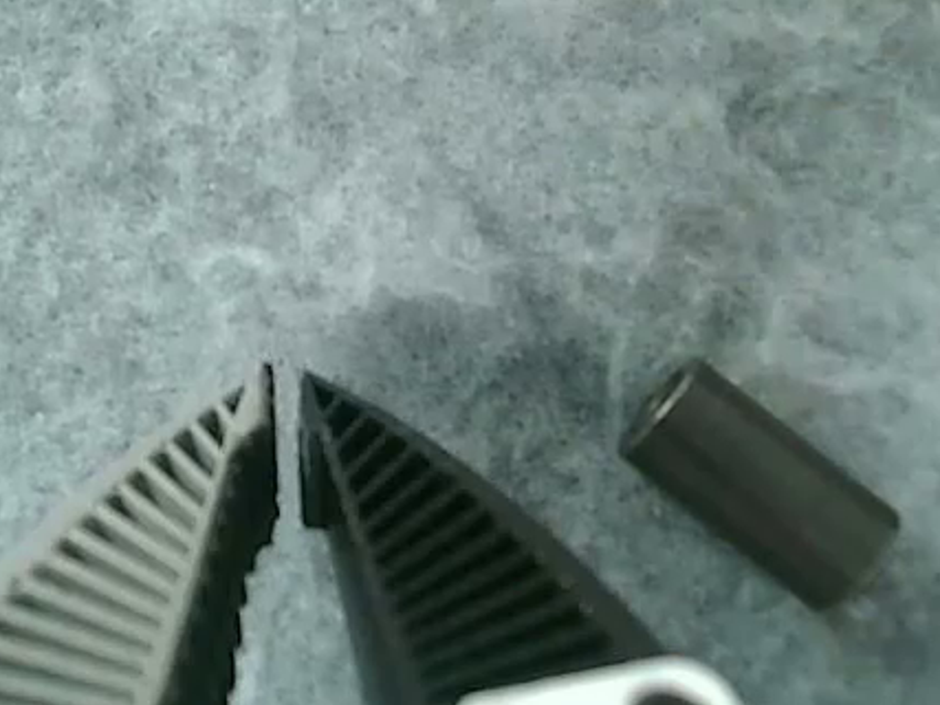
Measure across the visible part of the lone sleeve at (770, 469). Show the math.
True size ≈ 1.6 cm
Opposite edges: (720, 533), (798, 435)
Size in pixels = √((798 - 720)² + (533 - 435)²) = 125 px
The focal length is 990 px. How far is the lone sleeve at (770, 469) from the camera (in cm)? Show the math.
Depth = focal length × true size / size in pixels = 990 × 1.6 / 125 = 12.7 cm
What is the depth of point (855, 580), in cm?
12.6
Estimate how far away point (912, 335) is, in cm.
14.1
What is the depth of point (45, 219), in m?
0.153
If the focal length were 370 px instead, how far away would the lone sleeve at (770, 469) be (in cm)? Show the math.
Depth = focal length × true size / size in pixels = 370 × 1.6 / 125 = 4.7 cm
